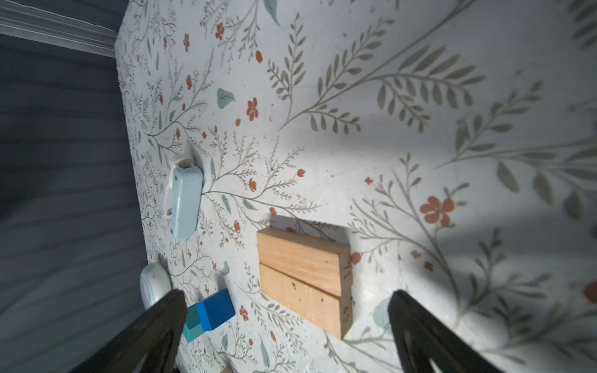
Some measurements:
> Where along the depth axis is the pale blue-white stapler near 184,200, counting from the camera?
0.250 meters
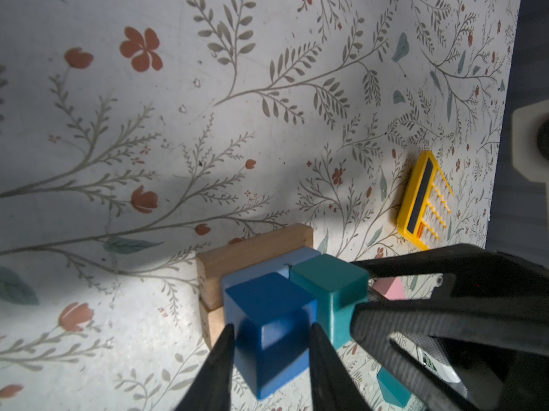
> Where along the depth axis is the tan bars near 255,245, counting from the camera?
0.134 meters
